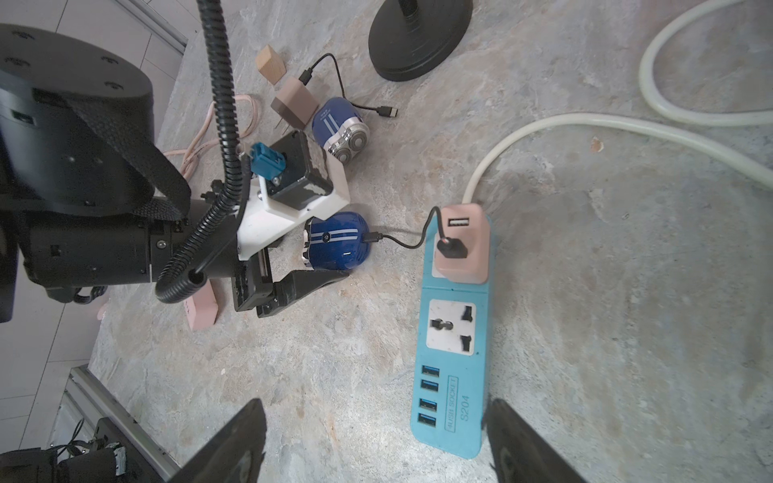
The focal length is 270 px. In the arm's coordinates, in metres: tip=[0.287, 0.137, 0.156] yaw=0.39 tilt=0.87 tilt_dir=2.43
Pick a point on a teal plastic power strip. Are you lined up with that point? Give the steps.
Teal plastic power strip: pixel (456, 356)
Spot straight below the gripper: (453, 376)
Gap right in the picture: about 0.003 m
Gap up in the picture: about 0.013 m
Picture right, in the arm's axes = (cos(yaw), sin(yaw)) = (cos(0.39), sin(0.39)) = (0.925, 0.380)
Picture up, in the arm's axes = (-sin(yaw), cos(yaw)) = (-0.380, 0.925)
Move = gap right * picture right + gap up * picture up = 0.003 * (0.925, 0.380) + 0.013 * (-0.380, 0.925) = (-0.002, 0.013) m
Target = tip + move = (0.287, 0.137) + (-0.002, 0.013) = (0.285, 0.150) m
Distance to move = sqrt((-0.002)^2 + 0.013^2) = 0.013 m
Lined up (within 0.02 m)? 0.013 < 0.02, so yes
